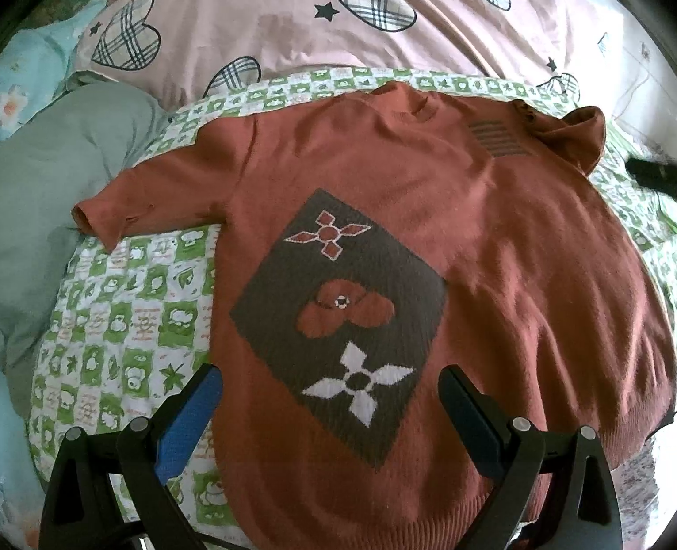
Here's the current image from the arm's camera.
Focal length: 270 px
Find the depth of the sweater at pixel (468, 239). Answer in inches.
9.4 in
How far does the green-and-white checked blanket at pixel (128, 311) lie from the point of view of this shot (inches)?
8.5 in
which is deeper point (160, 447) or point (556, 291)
Point (556, 291)
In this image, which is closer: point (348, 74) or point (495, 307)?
Point (495, 307)
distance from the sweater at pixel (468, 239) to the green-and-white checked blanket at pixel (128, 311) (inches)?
13.5 in
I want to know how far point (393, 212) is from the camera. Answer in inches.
10.0 in
